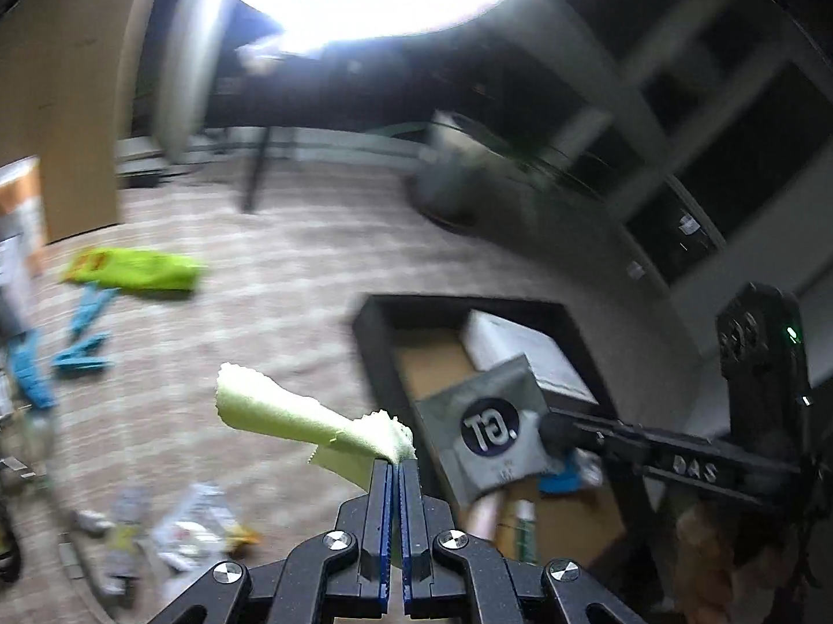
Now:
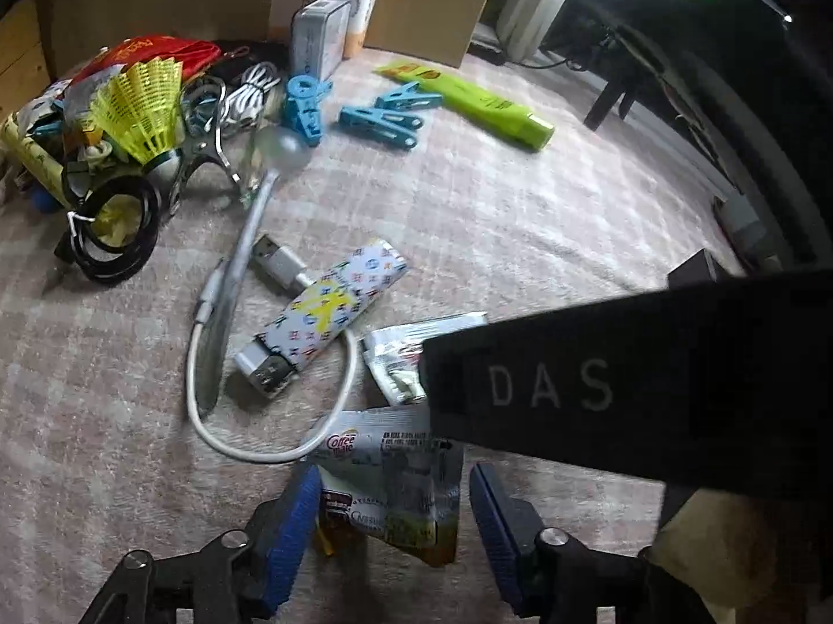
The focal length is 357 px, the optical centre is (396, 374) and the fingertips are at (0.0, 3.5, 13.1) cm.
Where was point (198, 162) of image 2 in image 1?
[1, 470]
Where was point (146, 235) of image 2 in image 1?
[11, 539]
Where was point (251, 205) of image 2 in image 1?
[48, 488]
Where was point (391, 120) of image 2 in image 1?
[86, 352]
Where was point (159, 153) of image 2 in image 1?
out of view
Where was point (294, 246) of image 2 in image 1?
[85, 504]
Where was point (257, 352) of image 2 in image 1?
[114, 581]
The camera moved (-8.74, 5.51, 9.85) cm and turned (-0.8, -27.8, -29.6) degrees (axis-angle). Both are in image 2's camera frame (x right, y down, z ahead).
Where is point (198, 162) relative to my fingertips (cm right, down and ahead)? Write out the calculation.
Same point in image 1: (1, 470)
Lens distortion: significant, but it mostly cancels in the depth
Corrected for the turn = (1, 470) rotated by (0.8, 27.8, 29.6) degrees = (265, 327)
Parallax in y = 327 - 162 = 165 px
Pixels from centre = 327 - 374 = -47 px
Depth = (focal length × move down - pixels from centre × move ahead) / parallax = (357 × 5.51 - (-47) × 9.85) / 165 = (1967.07 - (-462.95)) / 165 = 2430.02 / 165 = 14.7 cm
Right of the camera ≈ -10.8 cm
Down from the camera ≈ -11.6 cm
Offset = (right, down, depth) - fingertips = (-10.8, -11.6, 14.7) - (0.0, 3.5, 13.1) = (-10.8, -15.1, 1.6) cm
Would closing now pinch that exact spot? no
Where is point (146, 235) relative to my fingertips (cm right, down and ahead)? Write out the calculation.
Same point in image 1: (11, 539)
Lens distortion: significant, but it mostly cancels in the depth
Corrected for the turn = (11, 539) rotated by (0.8, 27.8, 29.6) degrees = (249, 373)
Parallax in y = 373 - 235 = 138 px
Pixels from centre = 373 - 374 = -1 px
Depth = (focal length × move down - pixels from centre × move ahead) / parallax = (357 × 5.51 - (-1) × 9.85) / 138 = (1967.07 - (-9.85)) / 138 = 1976.92 / 138 = 14.3 cm
Right of the camera ≈ -13.1 cm
Down from the camera ≈ -7.4 cm
Offset = (right, down, depth) - fingertips = (-13.1, -7.4, 14.3) - (0.0, 3.5, 13.1) = (-13.1, -10.9, 1.2) cm
Would closing now pinch that exact spot? no
